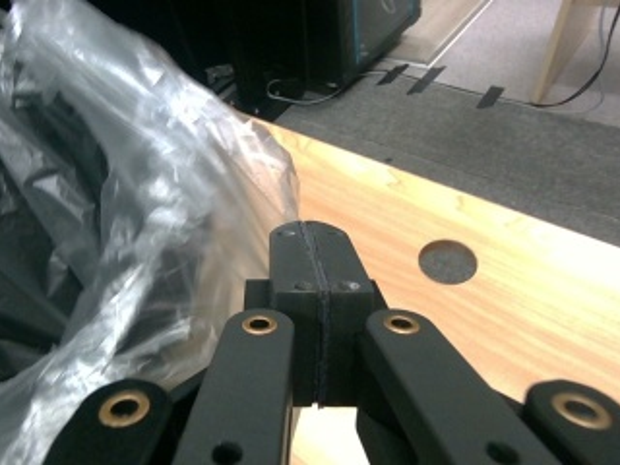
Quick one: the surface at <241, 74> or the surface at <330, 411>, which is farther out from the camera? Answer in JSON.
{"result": "surface at <241, 74>"}
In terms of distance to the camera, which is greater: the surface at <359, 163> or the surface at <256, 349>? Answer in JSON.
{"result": "surface at <359, 163>"}
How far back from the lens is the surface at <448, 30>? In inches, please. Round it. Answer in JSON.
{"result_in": 76}
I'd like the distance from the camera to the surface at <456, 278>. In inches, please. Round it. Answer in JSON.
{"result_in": 15}
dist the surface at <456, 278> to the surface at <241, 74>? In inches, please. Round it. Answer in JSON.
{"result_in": 57}
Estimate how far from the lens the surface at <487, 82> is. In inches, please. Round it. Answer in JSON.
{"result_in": 65}
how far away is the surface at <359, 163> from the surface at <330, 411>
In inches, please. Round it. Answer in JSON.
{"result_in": 11}
